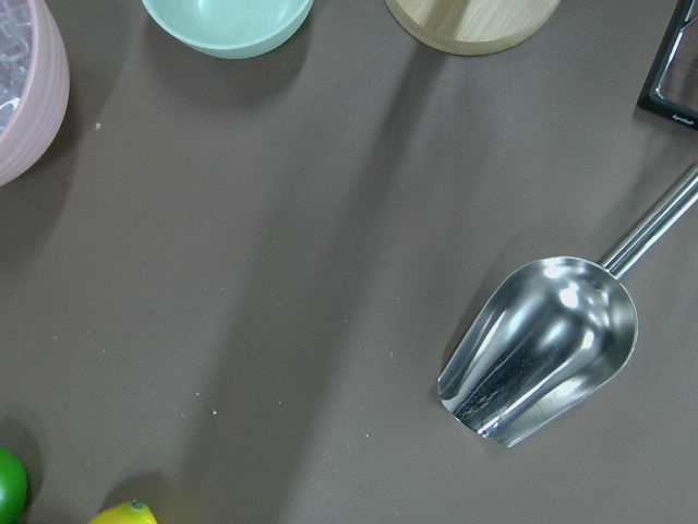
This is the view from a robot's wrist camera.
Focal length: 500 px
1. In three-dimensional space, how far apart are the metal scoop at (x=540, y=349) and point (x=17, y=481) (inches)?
Around 15.5 in.
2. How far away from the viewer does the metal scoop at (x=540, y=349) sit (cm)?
Around 35.5 cm.
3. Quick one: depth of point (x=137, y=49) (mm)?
Close to 411 mm.
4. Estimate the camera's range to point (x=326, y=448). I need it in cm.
Estimated at 37.9 cm.
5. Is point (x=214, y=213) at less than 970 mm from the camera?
Yes
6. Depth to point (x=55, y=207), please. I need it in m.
0.404 m or so.
